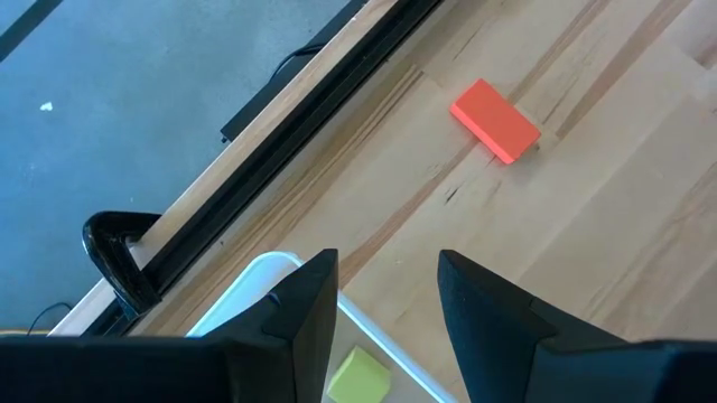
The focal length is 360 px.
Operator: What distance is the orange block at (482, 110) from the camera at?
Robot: 26 cm
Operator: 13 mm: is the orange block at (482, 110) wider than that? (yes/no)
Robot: yes
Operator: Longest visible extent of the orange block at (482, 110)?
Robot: 6 cm
